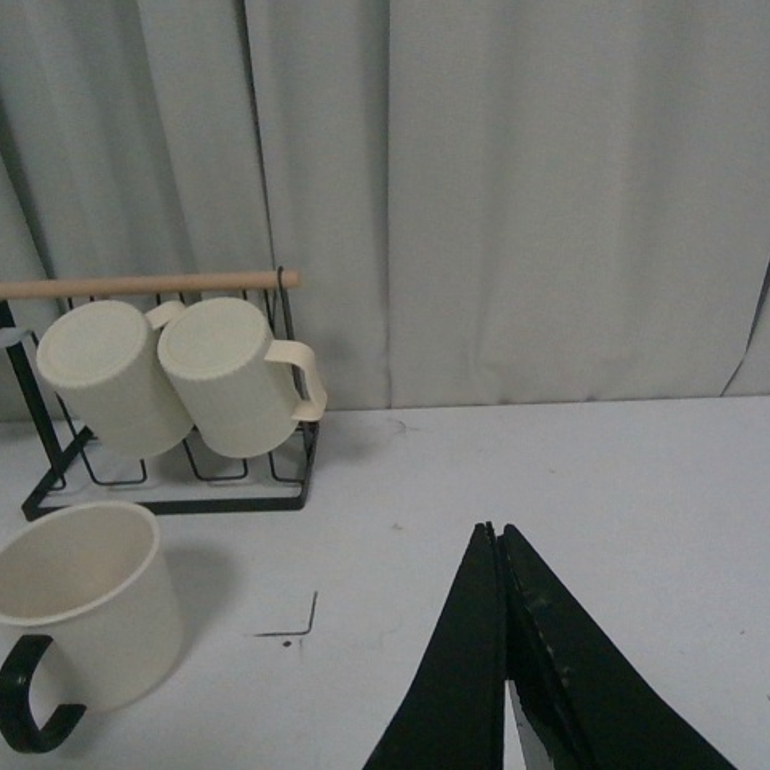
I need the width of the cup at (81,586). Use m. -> I'd say 0.084 m.
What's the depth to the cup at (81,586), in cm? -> Approximately 38.9 cm.
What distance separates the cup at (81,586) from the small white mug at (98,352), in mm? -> It comes to 148 mm.
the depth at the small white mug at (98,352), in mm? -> Estimated at 416 mm.
